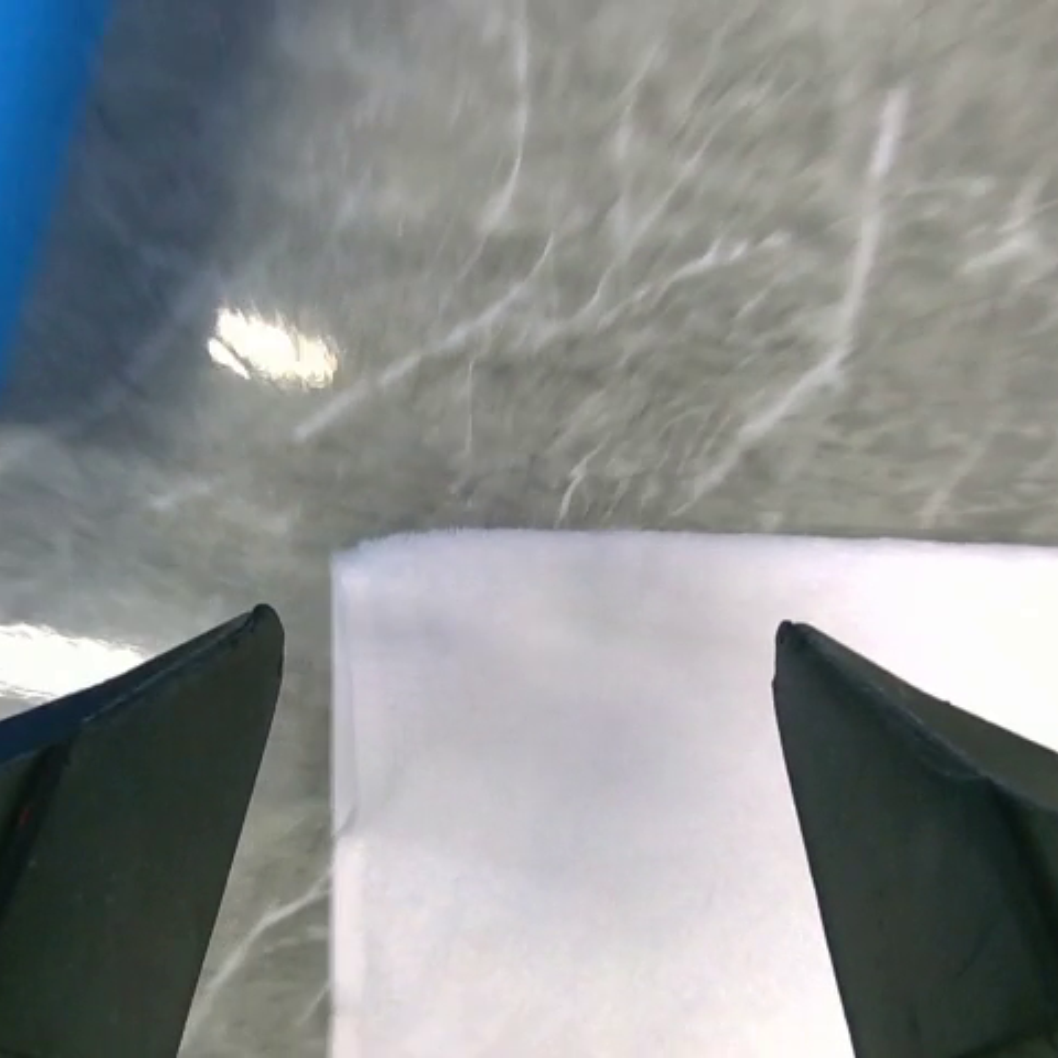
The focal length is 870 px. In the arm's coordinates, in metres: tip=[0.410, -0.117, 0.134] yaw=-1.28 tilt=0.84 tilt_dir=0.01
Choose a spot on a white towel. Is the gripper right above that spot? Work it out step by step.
White towel: pixel (574, 880)
Where the gripper would land: (424, 558)
Offset right in the image ≈ 0.050 m
Offset up in the image ≈ -0.110 m
Image right, in the arm's axes = (cos(yaw), sin(yaw)) = (cos(-1.28), sin(-1.28)) = (0.287, -0.958)
Image up, in the arm's axes = (-sin(yaw), cos(yaw)) = (0.958, 0.287)
Move = offset right × image right + offset up × image up = 0.050 × (0.287, -0.958) + (-0.110) × (0.958, 0.287) = (-0.091, -0.079) m
Target = tip + move = (0.410, -0.117) + (-0.091, -0.079) = (0.319, -0.196) m
Length of the move = √((-0.091)² + (-0.079)²) = 0.121 m
Lined up (within 0.02 m)? 0.121 ≥ 0.02, so no
